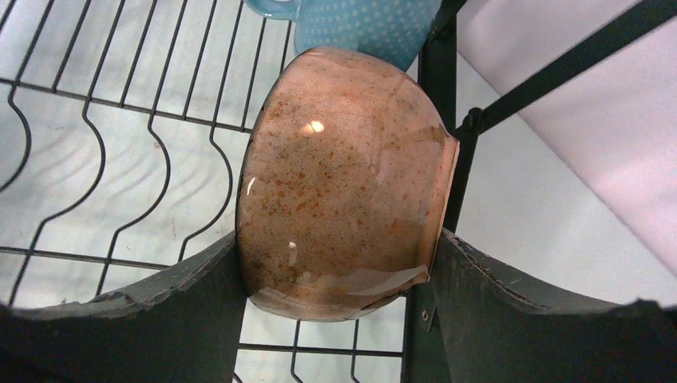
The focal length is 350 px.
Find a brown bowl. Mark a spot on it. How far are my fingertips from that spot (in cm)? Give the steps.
Where the fingertips would meet: at (339, 233), depth ~ 14.9 cm
Brown bowl: at (351, 155), depth ~ 10.7 cm
Forward = object depth - fingertip depth = 10.7 - 14.9 = -4.2 cm
Right of the fingertips ~ 0.4 cm
Down from the fingertips ~ -2.9 cm
Distance = sqrt(forward**2 + right**2 + down**2) = sqrt((-4.2)**2 + 0.4**2 + (-2.9)**2) = 5.1 cm
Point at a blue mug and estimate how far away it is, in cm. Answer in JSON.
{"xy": [379, 28], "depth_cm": 18.7}
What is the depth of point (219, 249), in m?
0.112
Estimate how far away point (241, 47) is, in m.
0.233
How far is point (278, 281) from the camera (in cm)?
11.3
